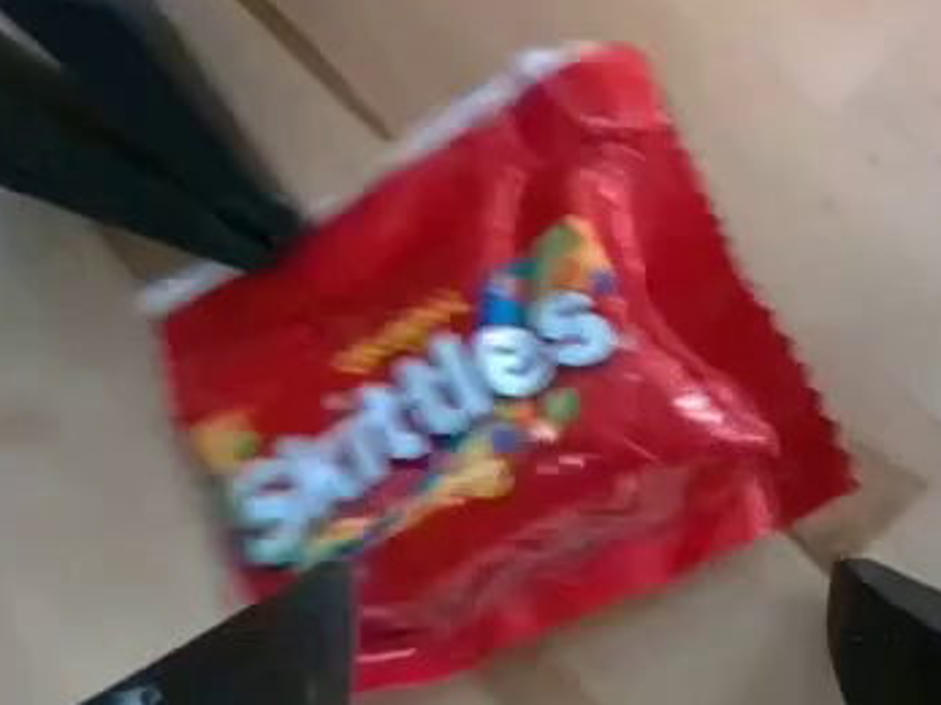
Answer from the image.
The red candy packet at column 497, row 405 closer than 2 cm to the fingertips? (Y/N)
N
